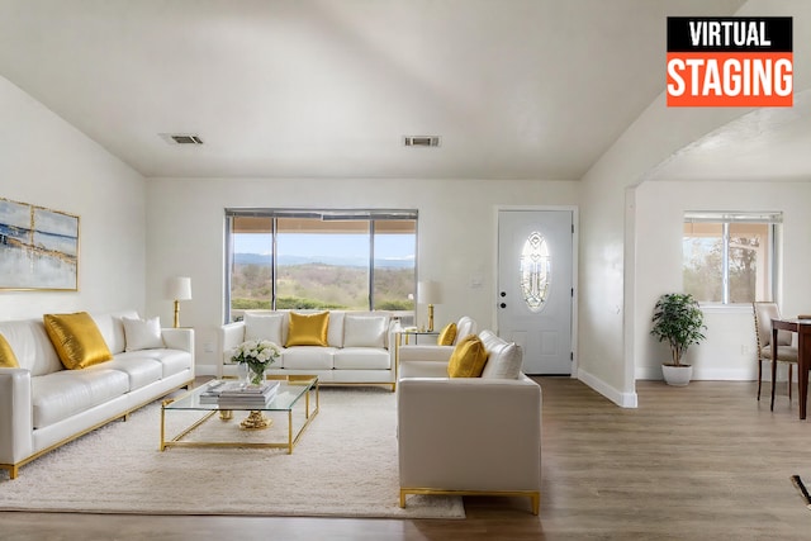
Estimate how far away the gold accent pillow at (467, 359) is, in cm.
332.7
